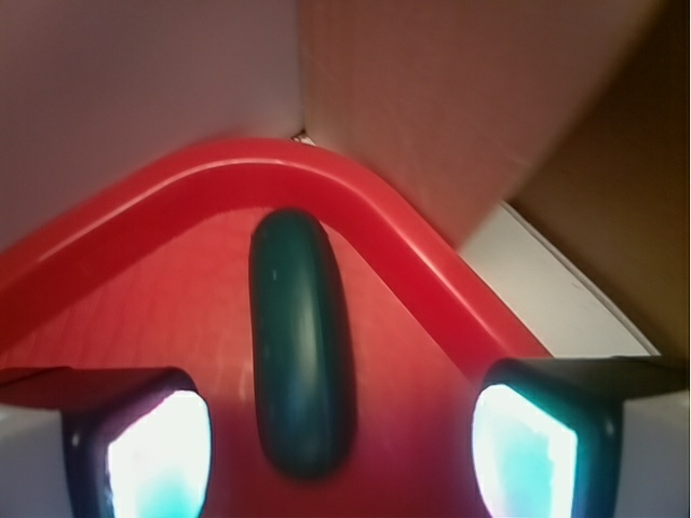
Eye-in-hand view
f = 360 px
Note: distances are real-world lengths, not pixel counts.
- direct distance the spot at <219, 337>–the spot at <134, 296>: 31 mm
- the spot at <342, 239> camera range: 120 mm
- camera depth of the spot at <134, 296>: 110 mm
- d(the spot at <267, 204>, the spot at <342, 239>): 28 mm
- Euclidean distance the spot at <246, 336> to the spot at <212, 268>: 25 mm
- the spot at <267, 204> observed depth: 122 mm
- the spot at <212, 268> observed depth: 115 mm
